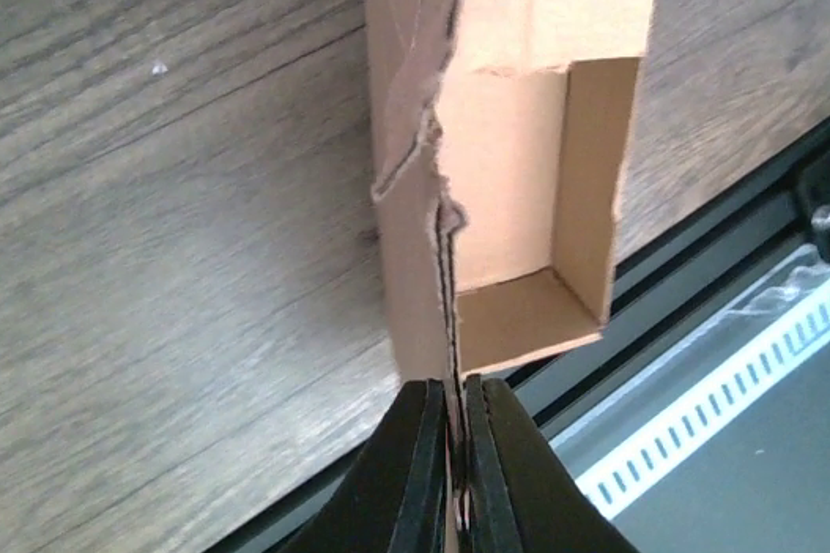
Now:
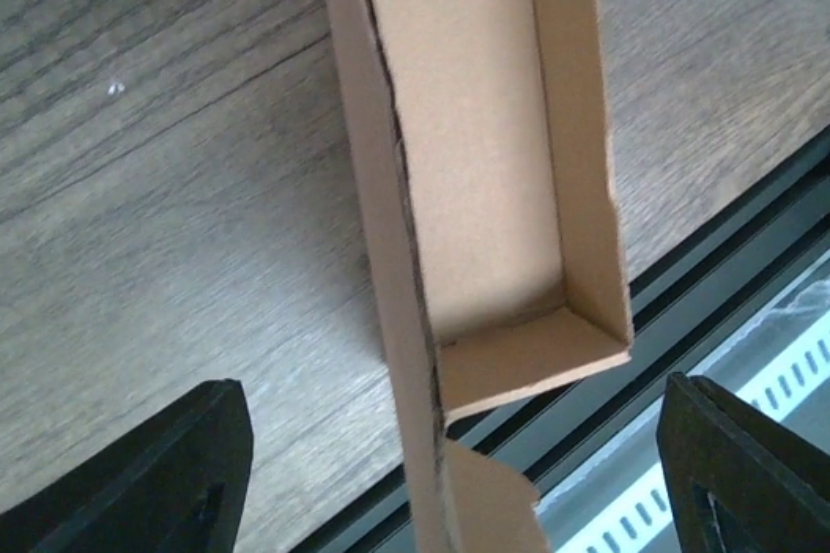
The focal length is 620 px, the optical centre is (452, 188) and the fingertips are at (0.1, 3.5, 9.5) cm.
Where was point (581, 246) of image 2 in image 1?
[576, 234]
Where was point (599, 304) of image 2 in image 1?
[583, 285]
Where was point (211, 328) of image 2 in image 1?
[225, 287]
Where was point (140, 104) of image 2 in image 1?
[179, 84]
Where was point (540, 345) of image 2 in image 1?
[527, 315]
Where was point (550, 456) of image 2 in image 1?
[543, 414]
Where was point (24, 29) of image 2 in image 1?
[87, 13]
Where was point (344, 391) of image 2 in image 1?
[337, 354]
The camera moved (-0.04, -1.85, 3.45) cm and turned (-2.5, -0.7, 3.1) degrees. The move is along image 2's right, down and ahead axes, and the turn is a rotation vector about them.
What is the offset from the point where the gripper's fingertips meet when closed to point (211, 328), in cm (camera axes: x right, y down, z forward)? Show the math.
Same point in image 1: (225, 287)
Lens distortion: small
Without the rotation = (225, 287) rotated by (2.5, 0.7, -3.1) degrees = (240, 271)
Shift in y = 271 − 328 = -57 px
Pixels from centre = 271 − 188 = 83 px
Depth = (focal length × move down − pixels from centre × move ahead) / shift = (620 × (-1.85) − 83 × 3.45) / (-57) = (-1147 − 286.35) / (-57) = -1433.35 / (-57) = 25.1 cm
Right of the camera = (x − centre x) × depth / focal length = (211 − 452) × 25.1 / 620 = -9.8 cm
Down from the camera = (y − centre y) × depth / focal length = (328 − 188) × 25.1 / 620 = 5.7 cm
Offset = (right, down, depth) − fingertips = (-9.8, 5.7, 25.1) − (0.1, 3.5, 9.5) = (-9.9, 2.2, 15.6) cm
Between the fingers? no
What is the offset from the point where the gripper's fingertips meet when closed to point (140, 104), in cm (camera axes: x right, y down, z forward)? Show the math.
Same point in image 1: (179, 84)
Lens distortion: small
Without the rotation = (179, 84) rotated by (2.5, 0.7, -3.1) degrees = (180, 71)
Shift in x = 180 − 140 = 40 px
Pixels from centre = 180 − 452 = -272 px
Depth = (focal length × move right − pixels from centre × move ahead) / shift = (620 × (-0.04) − (-272) × 3.45) / 40 = (-24.8 − (-938.4)) / 40 = 913.6 / 40 = 22.8 cm
Right of the camera = (x − centre x) × depth / focal length = (140 − 452) × 22.8 / 620 = -11.5 cm
Down from the camera = (y − centre y) × depth / focal length = (104 − 188) × 22.8 / 620 = -3.1 cm
Offset = (right, down, depth) − fingertips = (-11.5, -3.1, 22.8) − (0.1, 3.5, 9.5) = (-11.6, -6.6, 13.3) cm
Between the fingers? no
